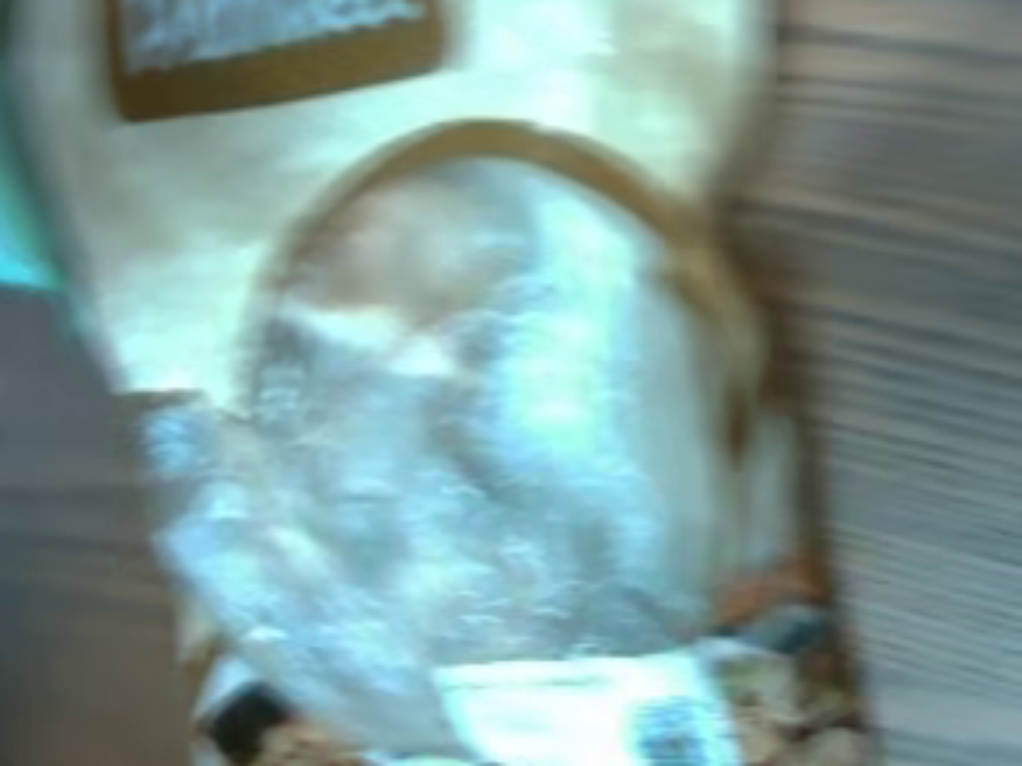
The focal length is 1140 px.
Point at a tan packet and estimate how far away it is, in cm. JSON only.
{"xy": [390, 33], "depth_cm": 16.5}
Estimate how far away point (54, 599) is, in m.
0.345
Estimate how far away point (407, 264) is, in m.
0.176
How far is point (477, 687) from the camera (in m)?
0.210
